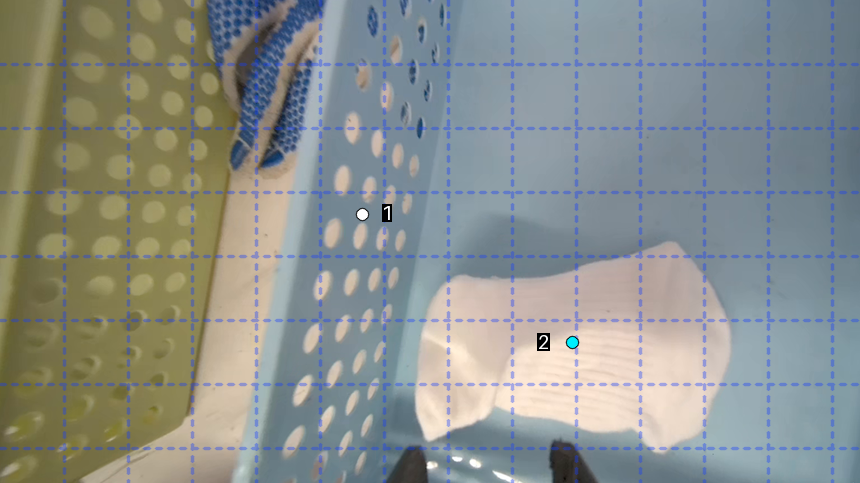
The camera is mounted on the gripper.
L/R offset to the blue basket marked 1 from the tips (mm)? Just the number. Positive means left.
42
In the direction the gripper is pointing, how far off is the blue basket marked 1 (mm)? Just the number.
54
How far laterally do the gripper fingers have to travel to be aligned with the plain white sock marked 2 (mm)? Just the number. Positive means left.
-34
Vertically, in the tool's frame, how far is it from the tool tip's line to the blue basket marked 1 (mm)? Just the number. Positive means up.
42
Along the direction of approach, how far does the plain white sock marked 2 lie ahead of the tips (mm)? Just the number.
58
